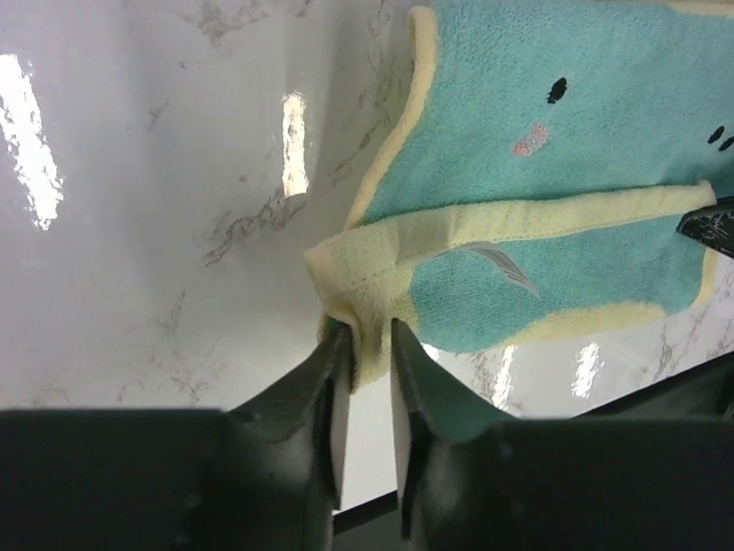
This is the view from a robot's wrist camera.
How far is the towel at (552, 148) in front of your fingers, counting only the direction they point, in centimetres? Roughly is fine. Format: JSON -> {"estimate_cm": 6}
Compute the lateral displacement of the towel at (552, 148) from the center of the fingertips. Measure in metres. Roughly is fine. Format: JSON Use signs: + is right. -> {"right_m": 0.07}
